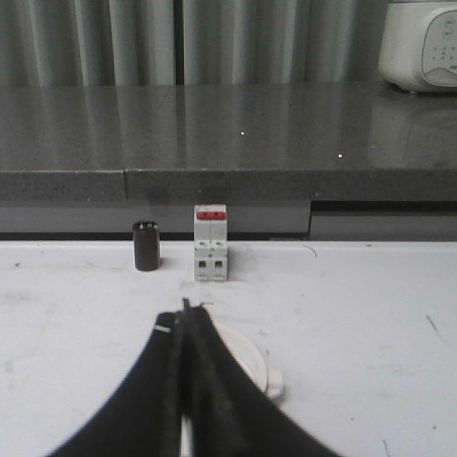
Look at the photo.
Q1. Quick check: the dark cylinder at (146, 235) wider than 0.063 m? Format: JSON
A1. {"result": false}

